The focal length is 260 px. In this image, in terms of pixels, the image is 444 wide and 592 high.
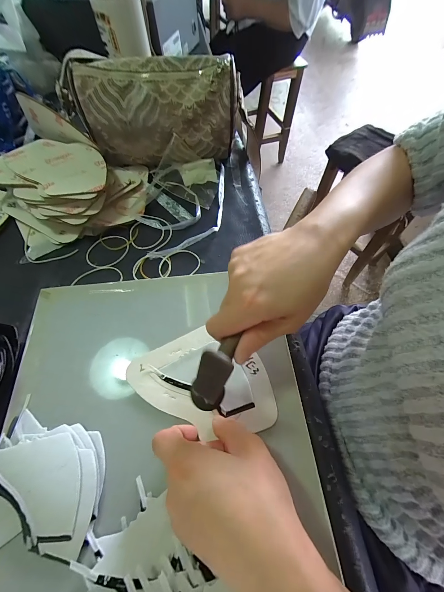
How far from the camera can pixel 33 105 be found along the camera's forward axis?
1.176 ft

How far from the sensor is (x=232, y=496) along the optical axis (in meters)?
0.156

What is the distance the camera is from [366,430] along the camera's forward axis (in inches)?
9.74

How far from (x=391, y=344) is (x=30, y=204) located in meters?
0.449

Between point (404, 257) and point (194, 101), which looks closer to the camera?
point (404, 257)

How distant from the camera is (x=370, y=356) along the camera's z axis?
0.259 metres

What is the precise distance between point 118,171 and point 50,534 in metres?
0.444

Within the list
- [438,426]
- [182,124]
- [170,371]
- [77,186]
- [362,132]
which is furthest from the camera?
[362,132]

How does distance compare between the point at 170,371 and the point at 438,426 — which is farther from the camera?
the point at 170,371

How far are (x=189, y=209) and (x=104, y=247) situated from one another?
0.140 meters

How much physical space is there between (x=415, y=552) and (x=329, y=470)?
0.133 m

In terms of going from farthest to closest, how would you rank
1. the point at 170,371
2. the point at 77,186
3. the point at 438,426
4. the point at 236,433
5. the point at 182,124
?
the point at 182,124 → the point at 77,186 → the point at 170,371 → the point at 236,433 → the point at 438,426

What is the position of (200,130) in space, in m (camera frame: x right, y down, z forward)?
(-0.032, -0.251, 0.388)

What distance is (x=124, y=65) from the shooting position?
0.349 metres

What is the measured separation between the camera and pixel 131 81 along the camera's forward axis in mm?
350

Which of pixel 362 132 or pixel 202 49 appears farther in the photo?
pixel 362 132

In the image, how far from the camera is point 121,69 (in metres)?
0.348

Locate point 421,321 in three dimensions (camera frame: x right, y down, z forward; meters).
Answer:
(0.133, 0.017, 0.171)

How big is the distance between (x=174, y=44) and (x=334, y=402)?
81.7 centimetres

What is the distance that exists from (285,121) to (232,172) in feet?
4.477

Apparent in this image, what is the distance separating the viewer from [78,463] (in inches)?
8.64

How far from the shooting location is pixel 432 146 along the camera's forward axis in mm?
236

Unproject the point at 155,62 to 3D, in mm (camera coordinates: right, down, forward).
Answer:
(-91, -321, 352)
